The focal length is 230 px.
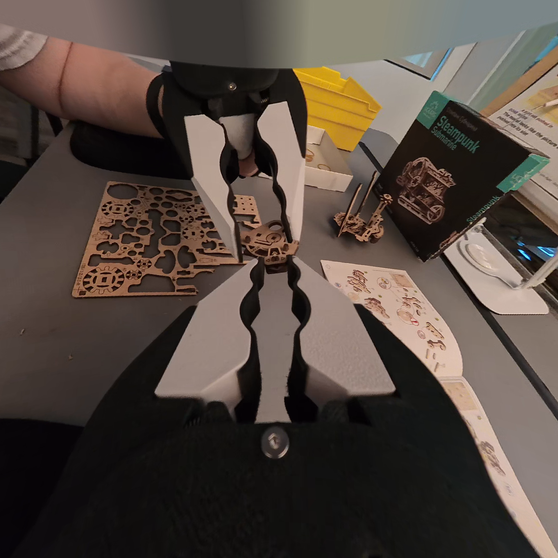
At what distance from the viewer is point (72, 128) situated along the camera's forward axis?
1.065 feet

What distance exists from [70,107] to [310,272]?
392mm

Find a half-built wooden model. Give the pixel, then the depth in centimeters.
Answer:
(359, 223), 35.8 centimeters

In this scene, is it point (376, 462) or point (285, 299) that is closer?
point (376, 462)

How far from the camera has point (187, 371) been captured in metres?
0.069

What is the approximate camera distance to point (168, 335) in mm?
82

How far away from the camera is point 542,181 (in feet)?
0.972

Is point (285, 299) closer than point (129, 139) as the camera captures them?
Yes

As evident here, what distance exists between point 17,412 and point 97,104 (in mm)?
332

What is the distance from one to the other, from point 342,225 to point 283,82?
199 mm

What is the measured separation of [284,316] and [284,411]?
0.285 ft

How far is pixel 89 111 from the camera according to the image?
0.293 metres

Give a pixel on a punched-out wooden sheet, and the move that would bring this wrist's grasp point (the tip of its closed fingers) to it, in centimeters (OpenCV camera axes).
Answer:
(145,238), offset (-13.9, -2.9, 9.3)

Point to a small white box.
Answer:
(326, 169)

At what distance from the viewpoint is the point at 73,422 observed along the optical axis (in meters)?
0.150

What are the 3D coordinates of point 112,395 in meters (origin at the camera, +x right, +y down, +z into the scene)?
(-0.045, 0.031, 0.063)

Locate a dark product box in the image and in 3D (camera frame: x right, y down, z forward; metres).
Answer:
(459, 178), at (0.246, -0.138, 0.320)

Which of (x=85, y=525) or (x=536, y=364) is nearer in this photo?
(x=85, y=525)

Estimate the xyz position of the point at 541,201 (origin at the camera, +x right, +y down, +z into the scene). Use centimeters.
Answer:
(31.9, -9.4, 28.4)

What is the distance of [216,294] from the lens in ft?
0.332

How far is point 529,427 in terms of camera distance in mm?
249
